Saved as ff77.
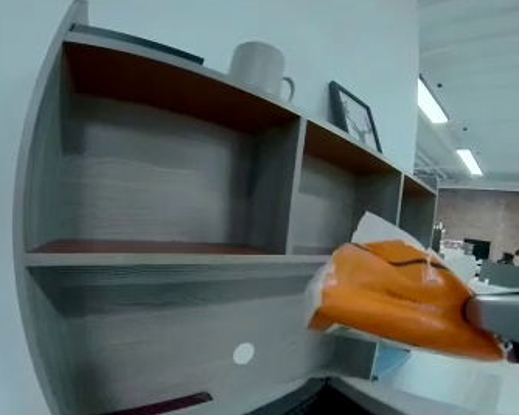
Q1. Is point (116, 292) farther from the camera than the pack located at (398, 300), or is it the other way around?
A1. Point (116, 292)

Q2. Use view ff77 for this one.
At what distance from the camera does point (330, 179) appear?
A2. 54.9 cm

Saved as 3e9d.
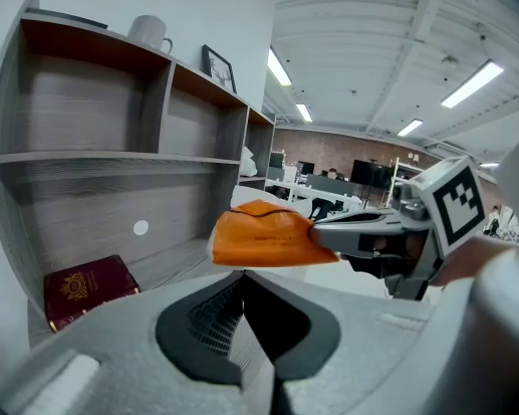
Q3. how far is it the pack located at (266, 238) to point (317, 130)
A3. 524.2 cm

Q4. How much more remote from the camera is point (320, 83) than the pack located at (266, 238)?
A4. 228.7 cm

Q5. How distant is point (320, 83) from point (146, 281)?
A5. 379.1 cm

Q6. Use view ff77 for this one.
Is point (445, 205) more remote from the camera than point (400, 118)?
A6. Yes

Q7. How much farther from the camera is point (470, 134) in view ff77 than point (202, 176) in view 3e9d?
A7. 210.9 cm

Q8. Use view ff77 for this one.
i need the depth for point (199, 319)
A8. 39.4 cm

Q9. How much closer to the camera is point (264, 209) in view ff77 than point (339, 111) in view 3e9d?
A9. 304.1 cm

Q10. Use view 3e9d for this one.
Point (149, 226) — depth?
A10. 41.2 cm

